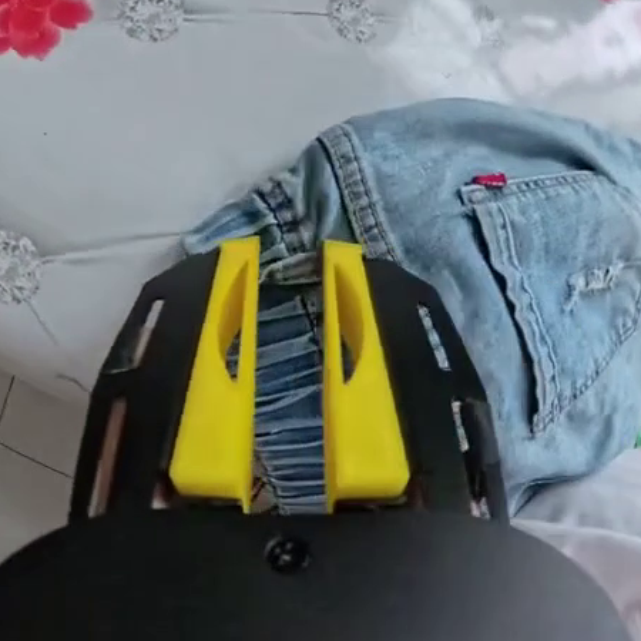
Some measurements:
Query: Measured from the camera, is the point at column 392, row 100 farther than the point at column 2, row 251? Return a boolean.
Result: true
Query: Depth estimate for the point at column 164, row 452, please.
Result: 6.8 cm
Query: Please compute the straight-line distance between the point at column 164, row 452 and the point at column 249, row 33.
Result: 20.0 cm
